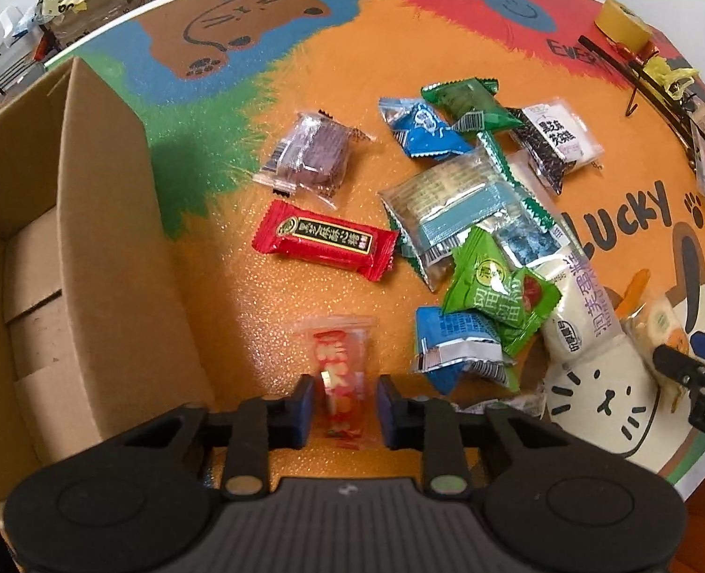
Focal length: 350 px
<question>Which object, the open cardboard box at pixel [111, 248] or the long white pack at pixel [579, 324], has more distance to the camera?</question>
<answer>The long white pack is further away.</answer>
<question>Which object, the spot at pixel [157, 408] or the spot at pixel [412, 112], has more distance to the camera?</question>
<answer>The spot at pixel [412, 112] is further away.</answer>
<question>Which object, the spot at pixel [398, 20] or the red bar at pixel [324, 240], has more distance to the camera?</question>
<answer>The spot at pixel [398, 20] is further away.</answer>
<question>Which object, the spot at pixel [560, 73] or the spot at pixel [418, 187], has more distance to the camera?</question>
<answer>The spot at pixel [560, 73] is further away.</answer>
<question>Which object, the spot at pixel [423, 410] or the spot at pixel [482, 322], has more distance to the camera?</question>
<answer>The spot at pixel [482, 322] is further away.</answer>
